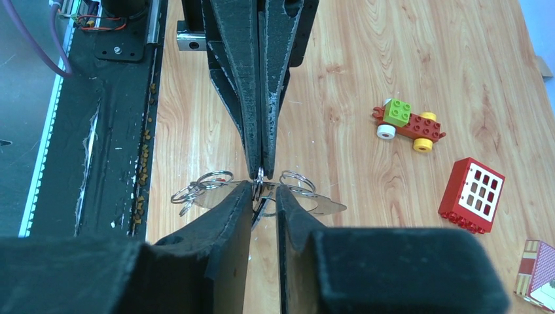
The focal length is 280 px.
Question: how much further is the surface at (504, 248) than the surface at (240, 261) from the cam
Answer: 33.6cm

Question: From where this photo was taken, how far away is the surface at (200, 218)?
Answer: 9.6cm

Question: how far is the surface at (240, 261) from the surface at (133, 112) in real life
Answer: 38.2cm

Question: What's the camera's distance to the surface at (384, 147)?
Answer: 45.3cm

